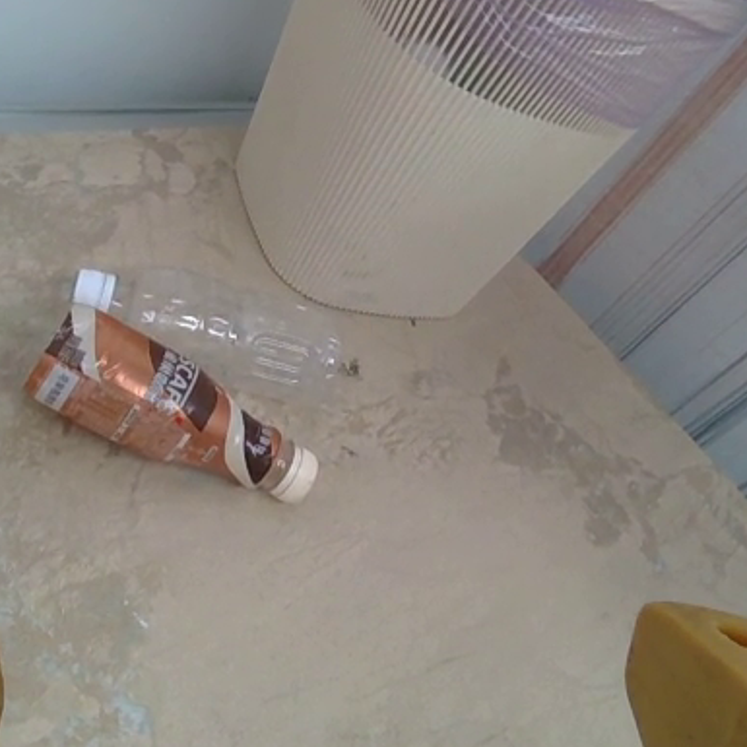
how do i move the hand so it points straight at the tall beige ribbed plastic bin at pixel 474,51, left/right and up/down
Tell me briefly.
Answer: Move 9.4cm to the right and 4.5cm up.
How much approach distance remains between the fingertips and the bottle at pixel 272,346? Tell me briefly.
Answer: About 34.1cm, forward only.
Does aligning the hand with the bottle at pixel 272,346 involve moving right?
Answer: No.
would 60cm of forward travel leave the gripper short of the tall beige ribbed plastic bin
Answer: No.
